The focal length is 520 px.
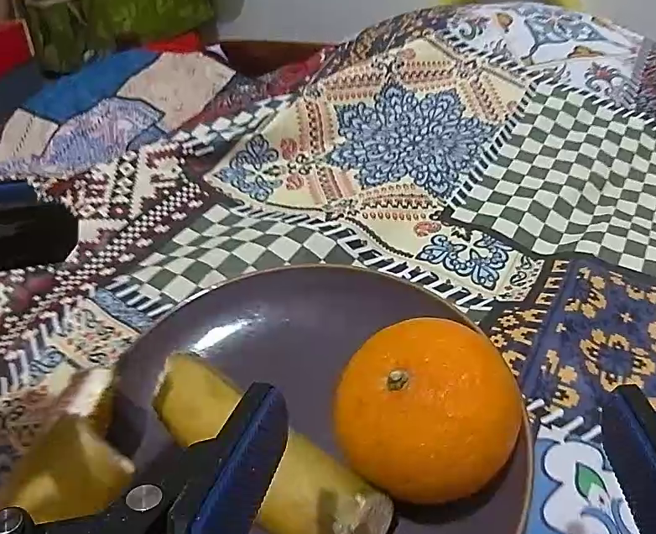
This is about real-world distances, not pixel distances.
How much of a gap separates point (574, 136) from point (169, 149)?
1.053 ft

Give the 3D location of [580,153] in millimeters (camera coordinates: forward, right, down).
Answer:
(366, 196, -91)

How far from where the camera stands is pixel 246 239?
31.1 cm

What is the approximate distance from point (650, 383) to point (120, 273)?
0.998 feet

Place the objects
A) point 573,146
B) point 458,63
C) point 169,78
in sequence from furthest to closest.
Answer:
point 169,78 → point 458,63 → point 573,146

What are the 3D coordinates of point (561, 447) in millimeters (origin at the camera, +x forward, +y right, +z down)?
(193, 95, 77)

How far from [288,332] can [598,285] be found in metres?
0.174

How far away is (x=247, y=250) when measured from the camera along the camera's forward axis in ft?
0.990

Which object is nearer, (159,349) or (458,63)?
(159,349)

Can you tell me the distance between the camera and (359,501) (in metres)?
0.163

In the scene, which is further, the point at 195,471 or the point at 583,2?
the point at 583,2

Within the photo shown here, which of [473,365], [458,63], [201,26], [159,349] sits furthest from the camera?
[201,26]

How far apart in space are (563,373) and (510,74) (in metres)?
0.303

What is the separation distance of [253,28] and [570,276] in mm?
1621

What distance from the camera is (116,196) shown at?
0.339 metres

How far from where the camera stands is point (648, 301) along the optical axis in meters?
0.259

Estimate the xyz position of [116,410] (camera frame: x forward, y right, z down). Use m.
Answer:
(0.228, -0.104, 0.066)

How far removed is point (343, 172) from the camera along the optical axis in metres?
0.377

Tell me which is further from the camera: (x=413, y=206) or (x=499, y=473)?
(x=413, y=206)

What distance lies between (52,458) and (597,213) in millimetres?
346

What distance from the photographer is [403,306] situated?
0.237 metres

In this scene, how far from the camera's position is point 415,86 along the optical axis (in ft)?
1.399

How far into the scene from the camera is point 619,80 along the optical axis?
15.98 inches
